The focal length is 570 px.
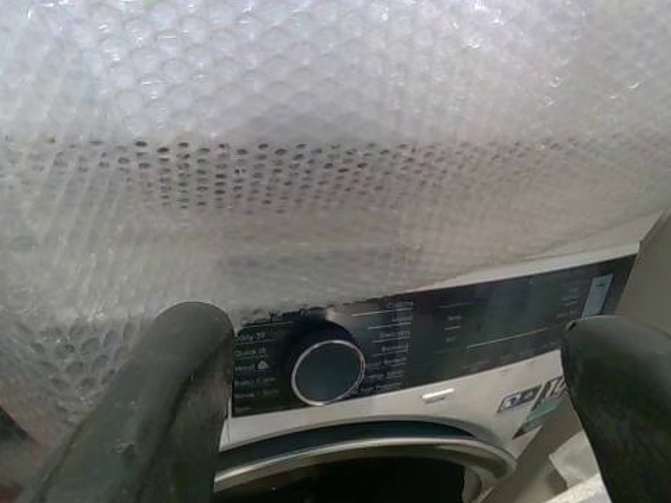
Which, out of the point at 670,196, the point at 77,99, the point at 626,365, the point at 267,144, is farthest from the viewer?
the point at 670,196

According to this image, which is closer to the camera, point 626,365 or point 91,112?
point 626,365

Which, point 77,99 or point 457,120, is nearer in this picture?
point 77,99

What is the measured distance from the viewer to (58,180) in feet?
0.622

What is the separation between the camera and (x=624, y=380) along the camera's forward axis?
77mm

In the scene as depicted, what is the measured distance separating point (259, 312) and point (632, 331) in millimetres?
225

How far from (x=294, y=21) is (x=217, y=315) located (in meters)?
0.115

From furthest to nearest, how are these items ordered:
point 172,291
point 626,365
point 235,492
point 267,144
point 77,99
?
point 235,492 > point 172,291 > point 267,144 > point 77,99 > point 626,365

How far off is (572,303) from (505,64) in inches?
10.60

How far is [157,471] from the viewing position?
0.060 m

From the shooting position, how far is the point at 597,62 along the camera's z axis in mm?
216

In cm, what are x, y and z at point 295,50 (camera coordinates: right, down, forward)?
(-1.3, -6.4, 18.2)

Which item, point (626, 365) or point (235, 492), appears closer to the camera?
point (626, 365)

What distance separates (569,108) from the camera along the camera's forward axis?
230mm

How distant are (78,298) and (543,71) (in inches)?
7.87

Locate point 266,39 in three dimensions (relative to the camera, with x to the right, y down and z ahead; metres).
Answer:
(-0.021, -0.065, 0.176)

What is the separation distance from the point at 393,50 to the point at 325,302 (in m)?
0.150

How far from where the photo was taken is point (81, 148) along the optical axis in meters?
0.185

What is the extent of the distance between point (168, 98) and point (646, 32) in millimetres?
178

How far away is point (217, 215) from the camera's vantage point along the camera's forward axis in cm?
22.6

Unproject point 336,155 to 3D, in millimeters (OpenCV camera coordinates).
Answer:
(0, -37, 219)

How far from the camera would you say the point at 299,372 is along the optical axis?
0.328 m

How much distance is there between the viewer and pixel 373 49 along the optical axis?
18.8 cm
